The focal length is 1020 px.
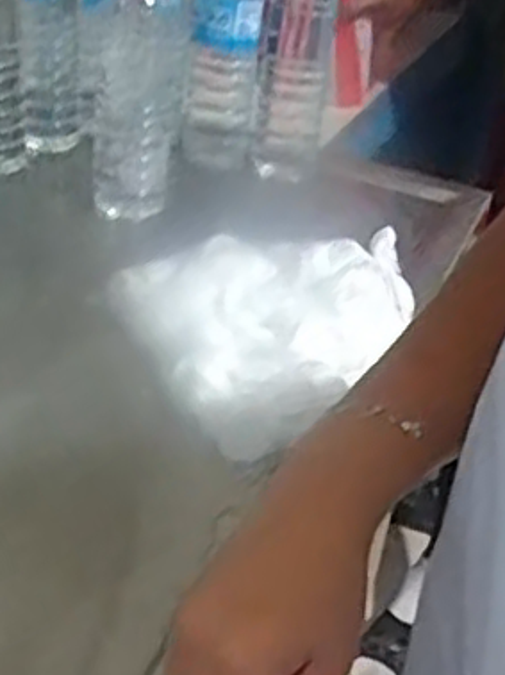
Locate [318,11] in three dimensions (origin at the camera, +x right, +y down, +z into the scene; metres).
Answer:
(0.057, -0.276, 0.906)

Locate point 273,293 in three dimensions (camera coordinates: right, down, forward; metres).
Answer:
(0.016, -0.032, 0.762)

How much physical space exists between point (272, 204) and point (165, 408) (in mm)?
371

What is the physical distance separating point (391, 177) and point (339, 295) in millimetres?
312

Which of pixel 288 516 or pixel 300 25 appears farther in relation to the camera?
pixel 300 25

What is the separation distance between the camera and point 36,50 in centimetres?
92.6

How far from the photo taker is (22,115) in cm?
93.2

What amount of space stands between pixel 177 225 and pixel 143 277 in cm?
20.1

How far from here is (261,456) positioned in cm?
62.2

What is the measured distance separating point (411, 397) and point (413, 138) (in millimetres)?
1115

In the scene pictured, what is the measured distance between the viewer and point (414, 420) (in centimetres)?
42.0

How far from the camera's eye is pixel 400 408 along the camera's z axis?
422 mm

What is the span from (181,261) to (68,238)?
0.16 meters

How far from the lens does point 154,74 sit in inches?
35.63

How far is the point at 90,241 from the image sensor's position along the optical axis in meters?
0.89

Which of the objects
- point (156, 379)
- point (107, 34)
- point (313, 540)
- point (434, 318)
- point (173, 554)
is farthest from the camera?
point (107, 34)

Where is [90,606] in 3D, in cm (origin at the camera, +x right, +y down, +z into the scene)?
(-8.6, 14.2, 52.6)

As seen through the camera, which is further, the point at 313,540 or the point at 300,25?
the point at 300,25

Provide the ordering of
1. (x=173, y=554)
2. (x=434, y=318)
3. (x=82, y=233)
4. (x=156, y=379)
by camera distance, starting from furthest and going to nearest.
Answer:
(x=82, y=233)
(x=156, y=379)
(x=173, y=554)
(x=434, y=318)

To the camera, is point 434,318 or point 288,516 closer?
point 288,516

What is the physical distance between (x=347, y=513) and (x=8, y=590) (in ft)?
0.72

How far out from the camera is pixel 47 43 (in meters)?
0.94

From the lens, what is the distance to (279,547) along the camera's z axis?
1.286 feet
